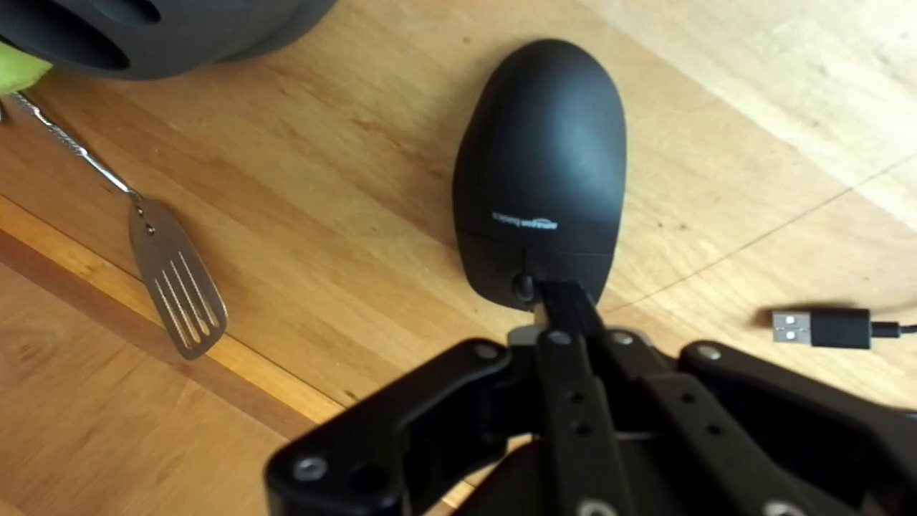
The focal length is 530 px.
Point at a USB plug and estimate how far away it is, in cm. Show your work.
Location: (824, 327)
Edge pixels: (843, 348), (845, 308)
Span in the image = sqrt((845 - 843)^2 + (348 - 308)^2) = 40 px
Actual span: about 1.4 cm
Distance = focal length * actual span / span in the image = 530 * 1.4 / 40 = 18.6 cm
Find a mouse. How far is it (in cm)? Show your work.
Location: (541, 150)
Edge pixels: (455, 166), (624, 183)
Span in the image = sqrt((624 - 455)^2 + (183 - 166)^2) = 170 px
Actual span: about 5.7 cm
Distance = focal length * actual span / span in the image = 530 * 5.7 / 170 = 17.8 cm
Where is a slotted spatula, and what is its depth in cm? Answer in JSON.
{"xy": [178, 279], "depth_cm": 29.0}
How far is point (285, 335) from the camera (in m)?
0.316
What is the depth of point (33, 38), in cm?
15.4
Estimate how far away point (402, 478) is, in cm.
8.8
